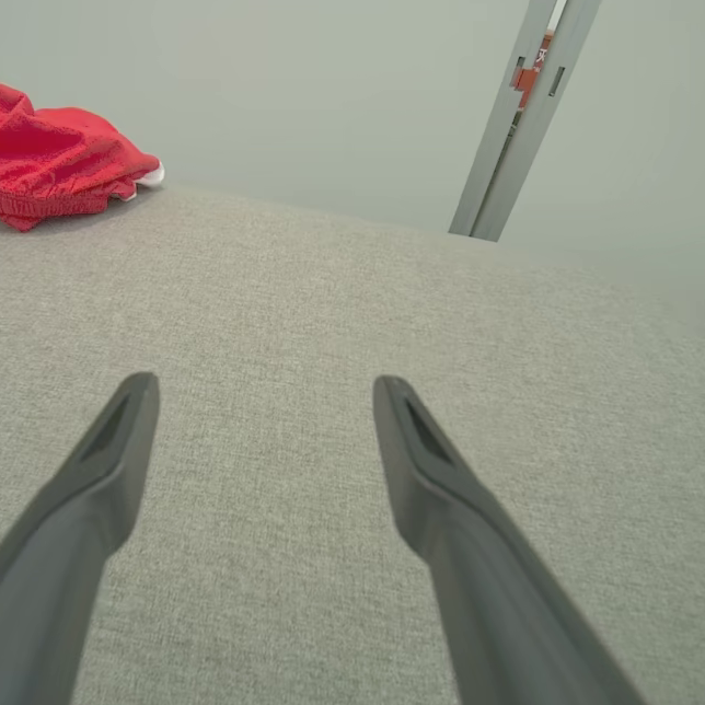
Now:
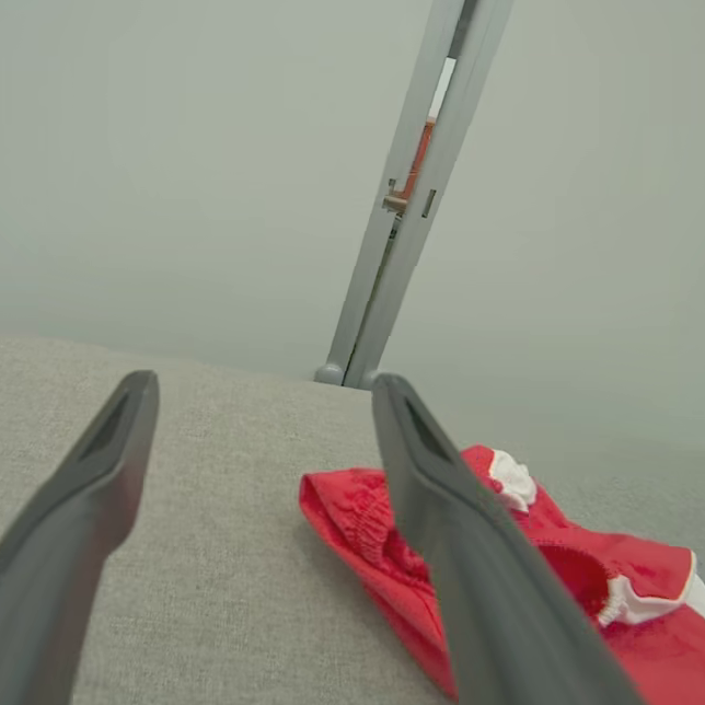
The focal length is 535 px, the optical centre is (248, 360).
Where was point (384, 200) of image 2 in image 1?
[512, 80]
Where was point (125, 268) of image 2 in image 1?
[260, 155]
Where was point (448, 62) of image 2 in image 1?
out of view
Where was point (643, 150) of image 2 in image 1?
out of view
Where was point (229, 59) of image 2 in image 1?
out of view
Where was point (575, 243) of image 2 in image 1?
out of view
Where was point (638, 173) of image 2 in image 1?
out of view
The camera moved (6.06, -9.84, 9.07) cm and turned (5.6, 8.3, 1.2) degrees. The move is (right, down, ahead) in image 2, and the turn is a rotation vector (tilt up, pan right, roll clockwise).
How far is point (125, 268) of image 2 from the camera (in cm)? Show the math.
Same point in image 1: (260, 155)
Lens distortion: small
With the camera's turn undone = (260, 155) rotated by (-5.6, -8.3, -1.2) degrees = (179, 212)
Disparity in y = 212 - 268 = -56 px
Pixels from centre = 212 - 360 = -148 px
Depth = (focal length * move down - pixels from centre * move ahead) / disparity = (535 * (-9.84) - (-148) * 9.07) / (-56) = (-5264.4 - (-1342.36)) / (-56) = -3922.04 / (-56) = 70.0 cm
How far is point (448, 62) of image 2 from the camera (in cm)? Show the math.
Same point in image 1: out of view, so can't triangulate
Estimated depth: about 59.1 cm
